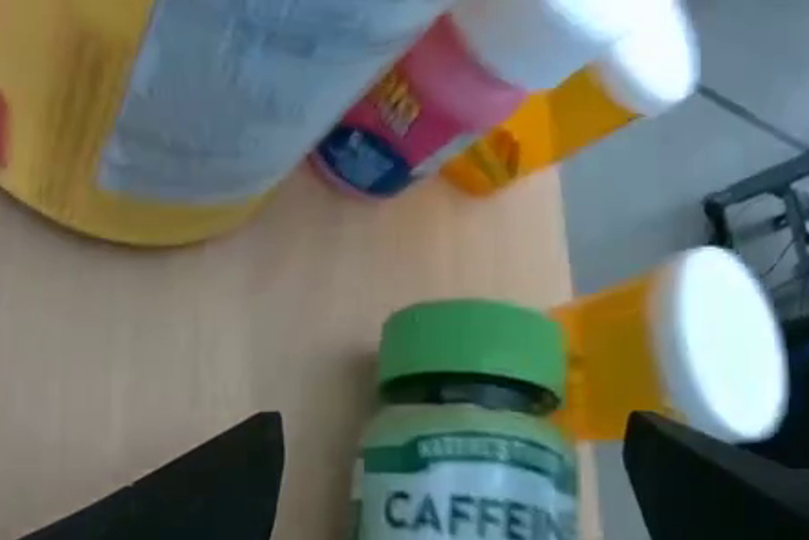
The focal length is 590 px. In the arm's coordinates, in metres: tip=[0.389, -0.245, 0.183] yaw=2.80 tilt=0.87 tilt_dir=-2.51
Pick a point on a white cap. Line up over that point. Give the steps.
White cap: at (712, 317)
Where the gripper would land: (439, 435)
Error right in the picture ≈ 0.051 m
Error up in the picture ≈ 0.026 m
Picture right, in the arm's axes = (cos(yaw), sin(yaw)) = (cos(2.80), sin(2.80)) = (-0.942, 0.335)
Picture up, in the arm's axes = (-sin(yaw), cos(yaw)) = (-0.335, -0.942)
Move = error right × picture right + error up × picture up = 0.051 × (-0.942, 0.335) + 0.026 × (-0.335, -0.942) = (-0.057, -0.007) m
New position = tip + move = (0.389, -0.245) + (-0.057, -0.007) = (0.332, -0.252) m
Length of the move = √((-0.057)² + (-0.007)²) = 0.057 m
Lined up before the move (within 0.02 m)? 0.057 ≥ 0.02, so no
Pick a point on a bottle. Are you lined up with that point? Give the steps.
Bottle: at (463, 537)
Where the gripper would land: (439, 435)
Error right in the picture ≈ 0.001 m
Error up in the picture ≈ -0.018 m
Picture right, in the arm's axes = (cos(yaw), sin(yaw)) = (cos(2.80), sin(2.80)) = (-0.942, 0.335)
Picture up, in the arm's axes = (-sin(yaw), cos(yaw)) = (-0.335, -0.942)
Move = error right × picture right + error up × picture up = 0.001 × (-0.942, 0.335) + (-0.018) × (-0.335, -0.942) = (0.005, 0.017) m
New position = tip + move = (0.389, -0.245) + (0.005, 0.017) = (0.394, -0.228) m
Length of the move = √(0.005² + 0.017²) = 0.018 m
Lined up (within 0.02 m)? 0.018 < 0.02, so yes
